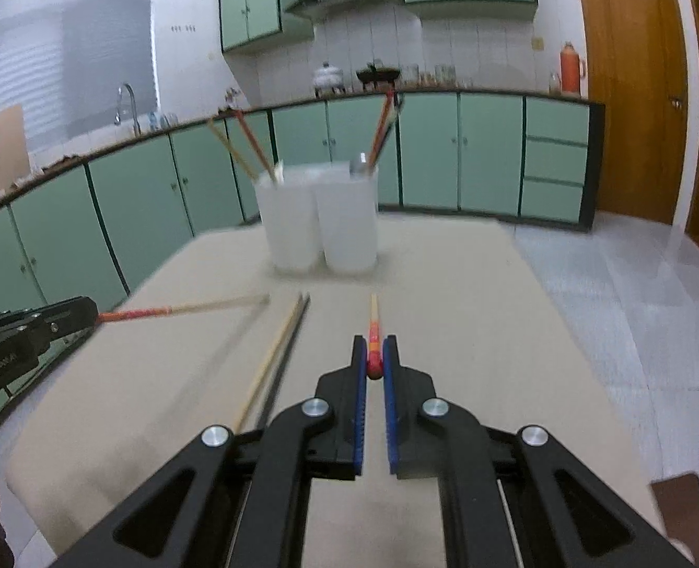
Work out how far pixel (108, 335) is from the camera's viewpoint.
Pixel (108, 335) sits about 33.4 centimetres away.
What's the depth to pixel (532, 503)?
It's 5.0 centimetres away.
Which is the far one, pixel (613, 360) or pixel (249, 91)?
That's pixel (249, 91).
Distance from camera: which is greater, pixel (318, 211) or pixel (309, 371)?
Pixel (318, 211) is further.
